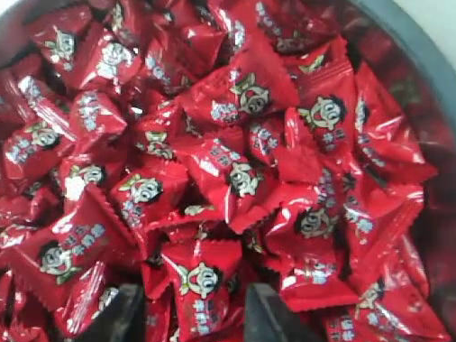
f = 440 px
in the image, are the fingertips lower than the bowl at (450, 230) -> Yes
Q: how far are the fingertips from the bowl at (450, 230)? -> Approximately 86 mm
